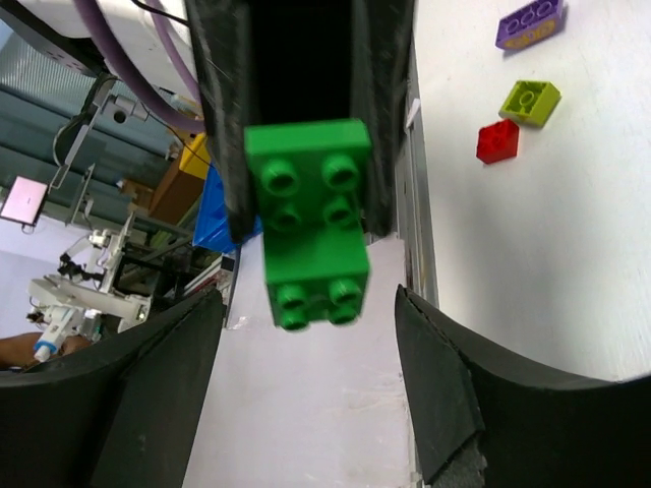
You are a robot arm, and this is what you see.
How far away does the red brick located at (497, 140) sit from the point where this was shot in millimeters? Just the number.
372
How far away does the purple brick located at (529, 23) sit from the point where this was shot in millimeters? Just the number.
381
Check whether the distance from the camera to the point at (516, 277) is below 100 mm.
no
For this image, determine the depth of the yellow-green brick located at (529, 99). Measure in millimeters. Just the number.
363
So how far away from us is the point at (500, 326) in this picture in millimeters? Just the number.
331
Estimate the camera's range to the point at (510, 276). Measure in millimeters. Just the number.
338
